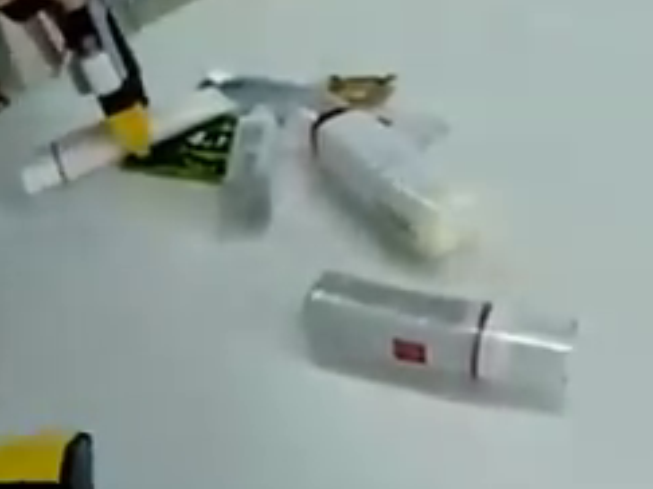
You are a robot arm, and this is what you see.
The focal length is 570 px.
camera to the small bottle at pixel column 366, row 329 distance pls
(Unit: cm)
Close to 25.0 cm.
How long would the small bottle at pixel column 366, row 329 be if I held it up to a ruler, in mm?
120 mm or so.
